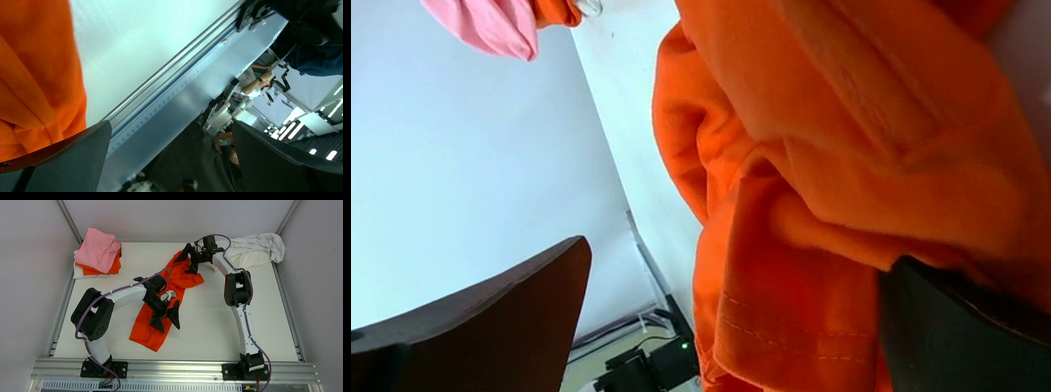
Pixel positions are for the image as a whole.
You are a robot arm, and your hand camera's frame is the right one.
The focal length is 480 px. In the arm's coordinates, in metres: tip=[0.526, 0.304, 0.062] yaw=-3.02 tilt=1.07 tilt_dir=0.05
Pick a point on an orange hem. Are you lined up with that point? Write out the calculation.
Orange hem: pixel (826, 292)
Going straight down, the gripper lands at: (852, 186)
Error right in the image ≈ 0.035 m (measured in the arm's xy plane; from this camera angle, the point appears left of the landing spot)
Error up in the image ≈ 0.014 m (measured in the arm's xy plane; from this camera angle, the point appears below the landing spot)
Image right, in the arm's axes = (cos(yaw), sin(yaw)) = (cos(-3.02), sin(-3.02)) = (-0.993, -0.121)
Image up, in the arm's axes = (-sin(yaw), cos(yaw)) = (0.121, -0.993)
Move = error right × image right + error up × image up = 0.035 × (-0.993, -0.121) + 0.014 × (0.121, -0.993) = (-0.033, -0.018) m
New position = tip + move = (0.526, 0.304) + (-0.033, -0.018) = (0.493, 0.286) m
Distance to move = √((-0.033)² + (-0.018)²) = 0.038 m
Lined up (within 0.02 m)? 0.038 ≥ 0.02, so no
